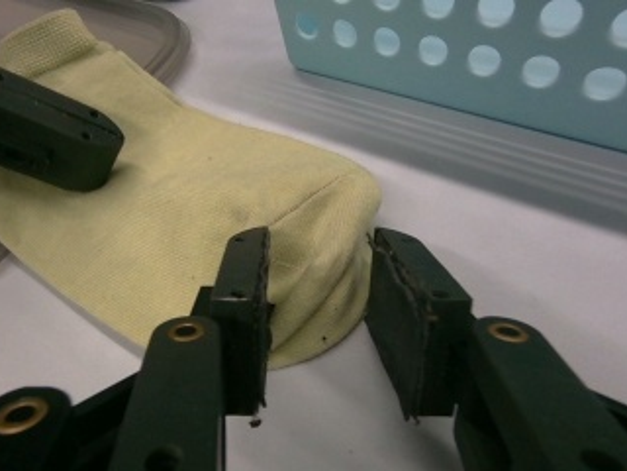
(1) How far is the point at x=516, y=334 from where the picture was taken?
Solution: Approx. 67 mm
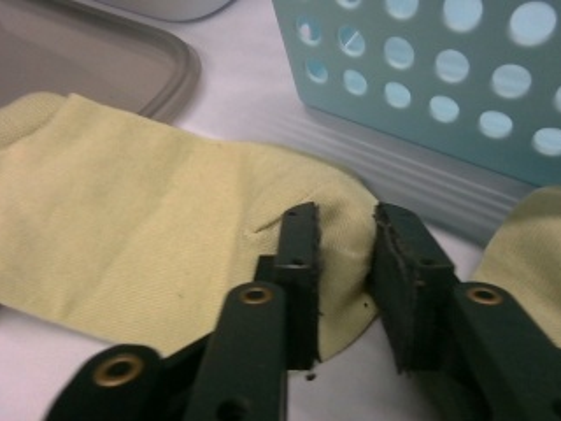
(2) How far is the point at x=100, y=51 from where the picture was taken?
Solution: Approx. 202 mm
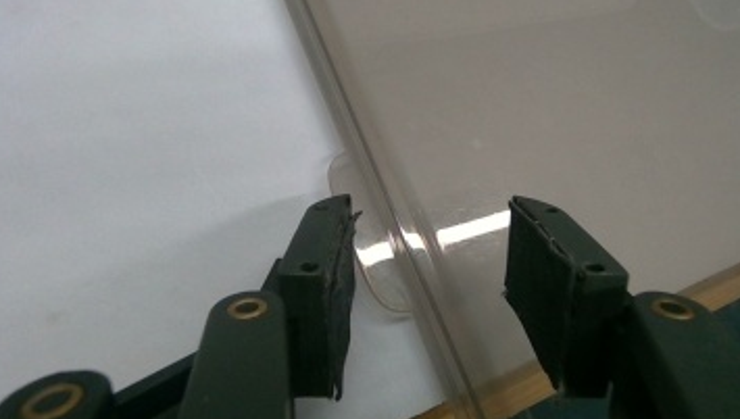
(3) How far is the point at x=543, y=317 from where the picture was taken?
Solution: Approx. 77 mm
